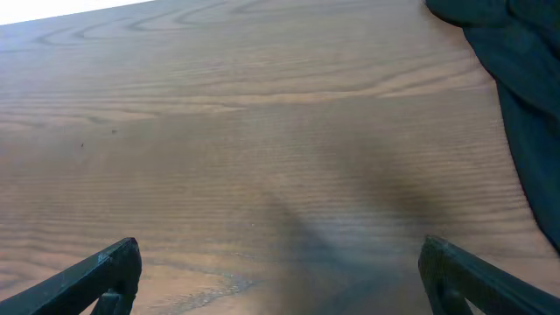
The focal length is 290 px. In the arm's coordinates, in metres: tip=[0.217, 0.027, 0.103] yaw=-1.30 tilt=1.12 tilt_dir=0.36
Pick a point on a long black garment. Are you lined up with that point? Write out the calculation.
Long black garment: pixel (510, 26)
Spot straight below the gripper: below the image
Error right in the image: about 0.236 m
Error up in the image: about 0.269 m
Image right, in the arm's axes = (cos(yaw), sin(yaw)) = (cos(-1.30), sin(-1.30)) = (0.267, -0.964)
Image up, in the arm's axes = (-sin(yaw), cos(yaw)) = (0.964, 0.267)
Move = error right * image right + error up * image up = 0.236 * (0.267, -0.964) + 0.269 * (0.964, 0.267) = (0.322, -0.156) m
Target = tip + move = (0.217, 0.027) + (0.322, -0.156) = (0.539, -0.129) m
Distance to move = sqrt(0.322^2 + (-0.156)^2) = 0.358 m
Lined up (within 0.02 m)? 0.358 >= 0.02, so no
